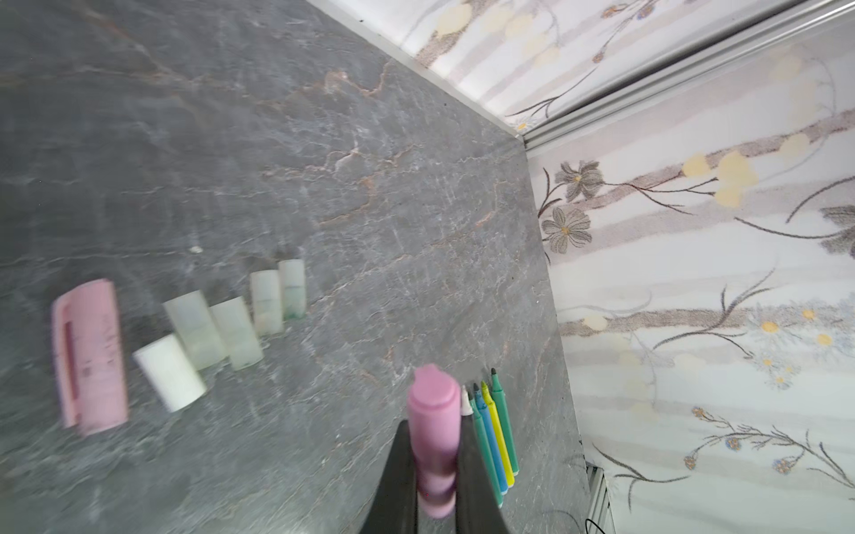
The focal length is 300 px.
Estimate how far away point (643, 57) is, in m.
0.527
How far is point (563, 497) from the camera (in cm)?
49.6
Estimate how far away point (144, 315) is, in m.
0.143
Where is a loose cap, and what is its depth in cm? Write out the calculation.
Location: (232, 333)
Edges: (226, 301), (249, 365)
Size in the image = sqrt((249 - 226)^2 + (365 - 301)^2) = 68 px
Real size: about 3.5 cm
Depth = focal length * real size / size in the image = 300 * 3.5 / 68 = 15.4 cm
